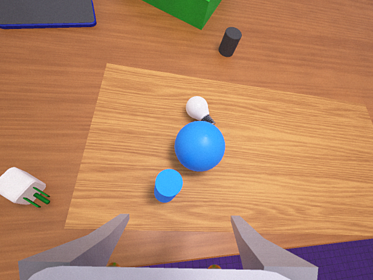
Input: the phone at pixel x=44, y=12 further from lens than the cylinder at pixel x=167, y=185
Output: Yes.
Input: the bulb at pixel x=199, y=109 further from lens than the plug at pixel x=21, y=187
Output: Yes.
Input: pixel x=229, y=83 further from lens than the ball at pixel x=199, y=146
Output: Yes.
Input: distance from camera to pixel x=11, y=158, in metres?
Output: 0.249 m.
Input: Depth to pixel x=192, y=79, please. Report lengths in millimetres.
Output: 344 mm.
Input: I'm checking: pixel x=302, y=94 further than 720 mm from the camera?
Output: No.
